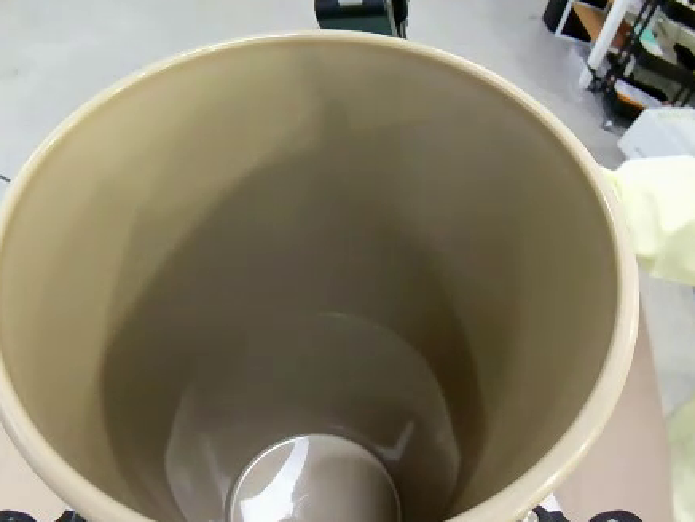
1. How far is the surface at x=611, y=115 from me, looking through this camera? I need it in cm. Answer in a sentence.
The surface at x=611, y=115 is at a depth of 241.9 cm.
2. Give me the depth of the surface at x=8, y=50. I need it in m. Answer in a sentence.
The surface at x=8, y=50 lies at roughly 1.948 m from the camera.
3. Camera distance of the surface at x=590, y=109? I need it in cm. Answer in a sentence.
Along the camera's viewing axis, the surface at x=590, y=109 is 242.7 cm out.
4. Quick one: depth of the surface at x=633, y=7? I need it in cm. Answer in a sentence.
From the lens, the surface at x=633, y=7 is about 217.9 cm away.
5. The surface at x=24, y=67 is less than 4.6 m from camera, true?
yes
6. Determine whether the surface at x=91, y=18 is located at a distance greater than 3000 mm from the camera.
no
